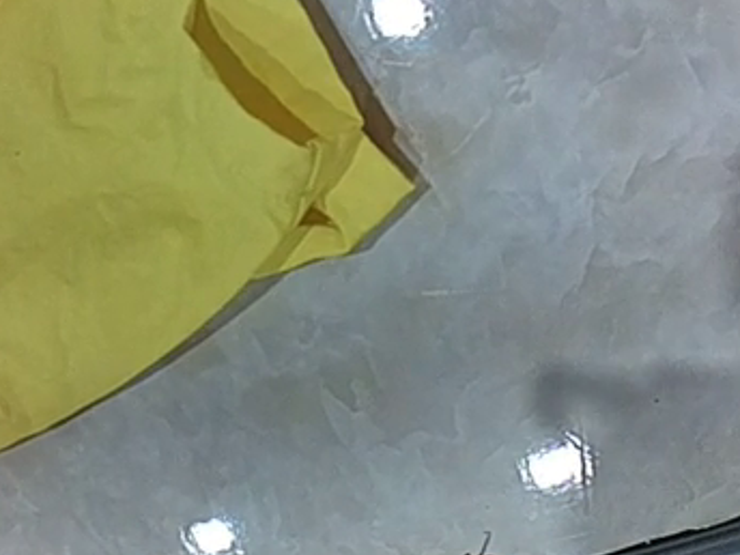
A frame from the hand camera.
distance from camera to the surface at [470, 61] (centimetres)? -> 22.2 centimetres
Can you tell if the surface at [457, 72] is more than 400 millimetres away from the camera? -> no
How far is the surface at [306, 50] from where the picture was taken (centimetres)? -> 22.3 centimetres
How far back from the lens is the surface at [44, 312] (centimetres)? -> 26.5 centimetres
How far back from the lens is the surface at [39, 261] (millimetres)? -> 263 millimetres
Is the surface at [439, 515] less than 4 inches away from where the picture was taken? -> no
